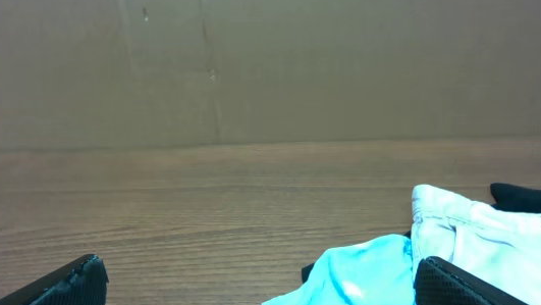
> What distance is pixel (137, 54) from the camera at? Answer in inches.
It's roughly 23.1 in from the lens.
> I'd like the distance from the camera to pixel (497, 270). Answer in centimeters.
27.6 cm or so.
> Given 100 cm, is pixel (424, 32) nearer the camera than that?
yes
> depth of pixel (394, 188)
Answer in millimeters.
Its depth is about 472 mm.
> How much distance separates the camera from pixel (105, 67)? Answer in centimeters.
60.0 cm or so.
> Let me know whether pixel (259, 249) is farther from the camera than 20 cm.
yes
